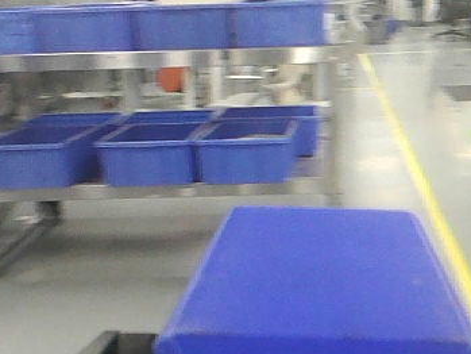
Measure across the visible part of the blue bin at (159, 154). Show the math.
Physical span ≈ 32.8 cm
Endpoints: (100, 154), (193, 154)
Span in pixels = 193 − 100 = 93 px
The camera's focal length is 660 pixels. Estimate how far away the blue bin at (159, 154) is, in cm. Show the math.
Distance = focal length × physical span ÷ span in pixels = 660 × 32.8 ÷ 93 = 232.8 cm
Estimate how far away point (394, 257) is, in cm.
11.1
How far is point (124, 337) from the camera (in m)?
0.111
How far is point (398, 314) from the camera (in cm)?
9.1
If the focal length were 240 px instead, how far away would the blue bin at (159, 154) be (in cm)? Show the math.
Distance = focal length × physical span ÷ span in pixels = 240 × 32.8 ÷ 93 = 84.6 cm
